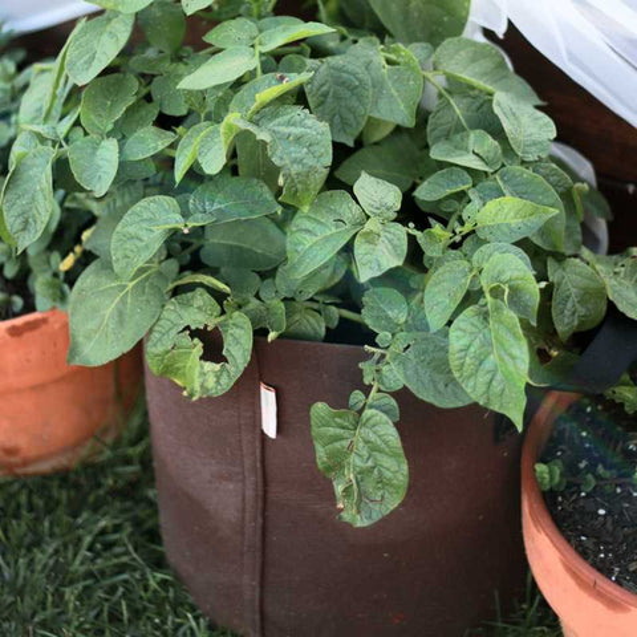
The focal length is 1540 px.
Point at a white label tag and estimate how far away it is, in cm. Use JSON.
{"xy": [268, 410], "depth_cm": 133.9}
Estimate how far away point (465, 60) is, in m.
1.354
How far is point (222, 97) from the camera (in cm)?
126.8
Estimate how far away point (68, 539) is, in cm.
163.7
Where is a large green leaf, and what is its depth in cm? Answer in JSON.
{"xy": [491, 357], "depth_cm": 114.3}
